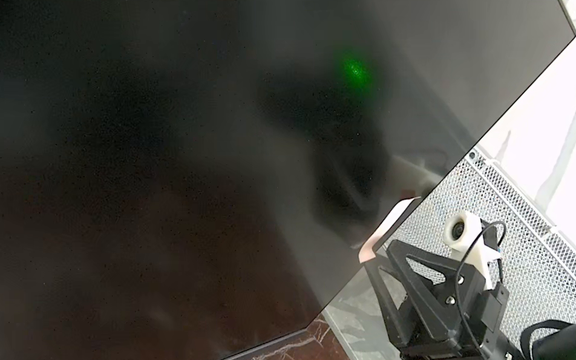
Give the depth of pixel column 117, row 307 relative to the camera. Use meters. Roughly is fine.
0.22 meters
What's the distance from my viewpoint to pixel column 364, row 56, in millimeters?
168 millimeters
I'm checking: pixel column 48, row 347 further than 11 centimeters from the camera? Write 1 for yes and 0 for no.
1
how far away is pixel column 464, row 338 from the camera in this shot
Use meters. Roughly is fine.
0.29 meters
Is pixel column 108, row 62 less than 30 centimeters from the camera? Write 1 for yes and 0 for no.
1
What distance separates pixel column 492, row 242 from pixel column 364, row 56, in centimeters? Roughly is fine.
28 centimeters
